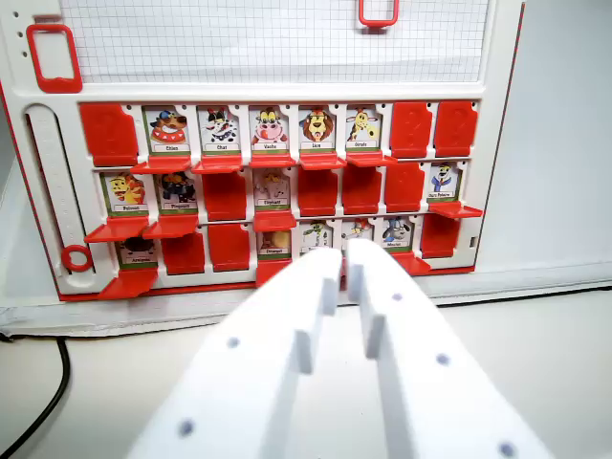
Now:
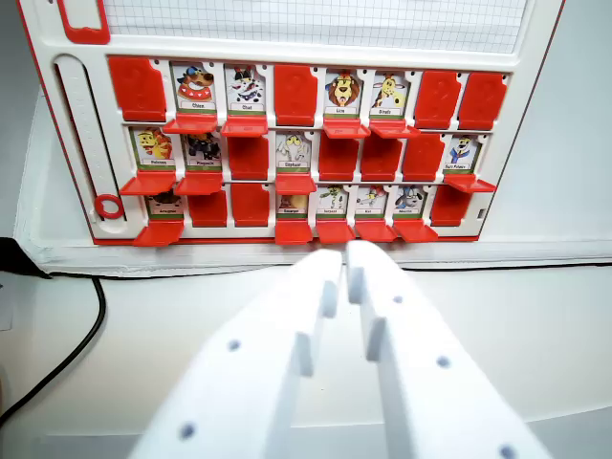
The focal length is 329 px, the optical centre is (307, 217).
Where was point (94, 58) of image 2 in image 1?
[65, 106]
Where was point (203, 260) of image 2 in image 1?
[179, 312]
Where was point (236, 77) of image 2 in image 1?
[210, 119]
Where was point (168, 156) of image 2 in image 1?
[141, 201]
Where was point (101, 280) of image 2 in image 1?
[67, 341]
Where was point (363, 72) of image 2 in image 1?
[335, 107]
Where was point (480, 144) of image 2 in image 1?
[460, 171]
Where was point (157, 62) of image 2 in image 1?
[129, 107]
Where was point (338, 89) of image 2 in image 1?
[312, 125]
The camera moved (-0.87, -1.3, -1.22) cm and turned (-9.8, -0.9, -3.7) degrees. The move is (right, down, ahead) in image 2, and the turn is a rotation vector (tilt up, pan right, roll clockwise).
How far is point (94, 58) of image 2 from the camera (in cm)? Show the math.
Match in image 1: (65, 106)
Lens distortion: small
Corrected for the turn = (65, 106) rotated by (9.8, 0.9, 3.7) degrees = (64, 24)
Parallax in y = 24 − 58 = -34 px
Pixels from centre = 24 − 217 = -193 px
Depth = (focal length × move down − pixels from centre × move ahead) / parallax = (329 × (-1.3) − (-193) × (-1.22)) / (-34) = (-427.7 − 235.46) / (-34) = -663.16 / (-34) = 19.5 cm
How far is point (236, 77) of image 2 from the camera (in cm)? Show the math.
Match in image 1: (210, 119)
Lens distortion: small
Corrected for the turn = (210, 119) rotated by (9.8, 0.9, 3.7) degrees = (218, 48)
Parallax in y = 48 − 77 = -29 px
Pixels from centre = 48 − 217 = -169 px
Depth = (focal length × move down − pixels from centre × move ahead) / parallax = (329 × (-1.3) − (-169) × (-1.22)) / (-29) = (-427.7 − 206.18) / (-29) = -633.88 / (-29) = 21.9 cm
